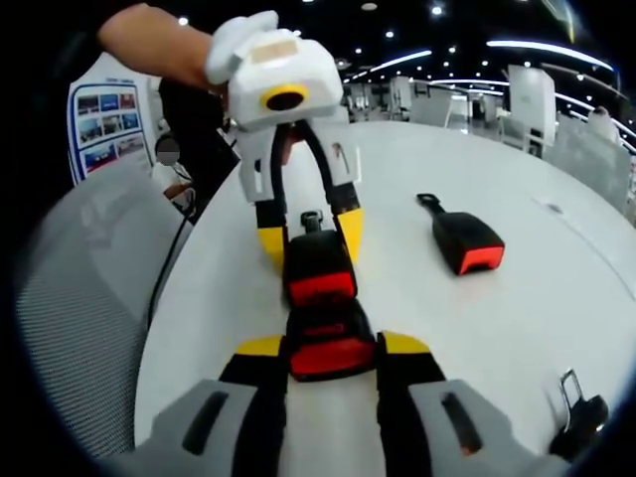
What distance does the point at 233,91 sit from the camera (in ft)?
0.286

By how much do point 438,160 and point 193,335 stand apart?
540 mm

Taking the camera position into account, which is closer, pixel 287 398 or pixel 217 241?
pixel 287 398

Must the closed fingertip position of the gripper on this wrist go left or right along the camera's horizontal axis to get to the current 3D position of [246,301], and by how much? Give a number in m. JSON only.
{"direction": "left", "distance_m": 0.071}

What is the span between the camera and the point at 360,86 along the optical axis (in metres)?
4.858

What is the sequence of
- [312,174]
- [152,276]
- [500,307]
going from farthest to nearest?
[312,174] > [152,276] > [500,307]

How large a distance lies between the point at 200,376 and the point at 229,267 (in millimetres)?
121

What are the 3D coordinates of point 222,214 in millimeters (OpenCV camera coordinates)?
(-181, -52, 334)

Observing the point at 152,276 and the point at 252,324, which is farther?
the point at 152,276

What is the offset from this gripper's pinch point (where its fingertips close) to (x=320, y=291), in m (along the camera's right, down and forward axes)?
(-0.007, -0.031, 0.007)

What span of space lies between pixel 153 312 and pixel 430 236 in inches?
12.17

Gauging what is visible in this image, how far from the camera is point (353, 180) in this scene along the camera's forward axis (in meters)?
0.157

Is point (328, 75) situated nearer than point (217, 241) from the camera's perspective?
Yes

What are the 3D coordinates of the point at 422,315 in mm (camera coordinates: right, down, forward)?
(67, 50, 128)

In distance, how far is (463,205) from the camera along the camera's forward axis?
23.8 cm

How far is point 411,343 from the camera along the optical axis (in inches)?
3.51

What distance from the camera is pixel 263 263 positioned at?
0.667ft

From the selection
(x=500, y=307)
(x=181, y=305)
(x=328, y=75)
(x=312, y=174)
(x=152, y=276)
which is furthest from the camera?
(x=312, y=174)

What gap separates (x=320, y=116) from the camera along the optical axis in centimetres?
13.6

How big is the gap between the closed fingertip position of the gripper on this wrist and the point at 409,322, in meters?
0.054

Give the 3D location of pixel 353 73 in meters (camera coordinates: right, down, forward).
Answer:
(0.811, -4.984, 4.587)

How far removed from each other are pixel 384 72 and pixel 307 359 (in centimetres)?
677.4

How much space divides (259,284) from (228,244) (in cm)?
9.8

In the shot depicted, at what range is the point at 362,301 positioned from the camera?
14.9 cm

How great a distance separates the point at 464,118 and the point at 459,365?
6.375 metres

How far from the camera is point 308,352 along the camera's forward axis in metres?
0.100

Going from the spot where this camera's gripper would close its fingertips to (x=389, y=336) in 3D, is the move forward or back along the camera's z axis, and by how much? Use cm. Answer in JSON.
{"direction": "back", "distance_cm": 2.4}
